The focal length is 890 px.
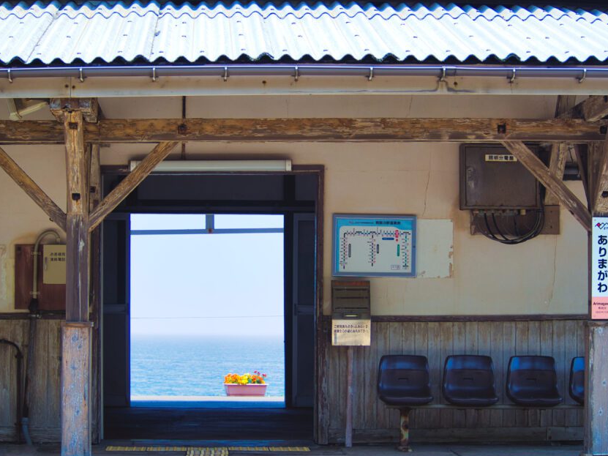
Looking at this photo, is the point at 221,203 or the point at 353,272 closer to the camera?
the point at 353,272

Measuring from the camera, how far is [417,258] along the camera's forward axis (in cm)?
821

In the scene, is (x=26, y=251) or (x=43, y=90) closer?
(x=43, y=90)

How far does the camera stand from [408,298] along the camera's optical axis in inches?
324

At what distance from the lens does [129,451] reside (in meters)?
7.55

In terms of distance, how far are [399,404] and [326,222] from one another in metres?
1.77

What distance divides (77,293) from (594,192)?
401 cm

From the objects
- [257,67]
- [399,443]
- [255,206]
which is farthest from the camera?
[255,206]

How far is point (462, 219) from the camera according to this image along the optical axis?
828 cm

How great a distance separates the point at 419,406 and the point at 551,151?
8.58ft

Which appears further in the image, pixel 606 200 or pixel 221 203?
pixel 221 203

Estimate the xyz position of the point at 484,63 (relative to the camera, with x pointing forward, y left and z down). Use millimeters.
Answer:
(6306, -1283, -1169)

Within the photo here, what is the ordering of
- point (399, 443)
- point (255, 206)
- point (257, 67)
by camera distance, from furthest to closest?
point (255, 206) > point (399, 443) > point (257, 67)

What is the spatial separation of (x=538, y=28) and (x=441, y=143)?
4.59 ft

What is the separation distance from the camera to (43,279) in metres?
8.02

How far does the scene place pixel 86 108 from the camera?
21.0 ft

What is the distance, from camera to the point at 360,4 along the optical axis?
8.35 metres

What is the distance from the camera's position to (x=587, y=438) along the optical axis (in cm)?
682

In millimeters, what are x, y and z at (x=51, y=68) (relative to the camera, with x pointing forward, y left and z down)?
(6097, 1725, -1090)

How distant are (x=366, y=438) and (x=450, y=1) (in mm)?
4238

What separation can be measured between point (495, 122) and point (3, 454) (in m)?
4.84

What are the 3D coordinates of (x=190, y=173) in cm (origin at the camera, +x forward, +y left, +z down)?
(813, 104, -49)

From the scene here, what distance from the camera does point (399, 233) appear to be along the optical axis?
8196 millimetres
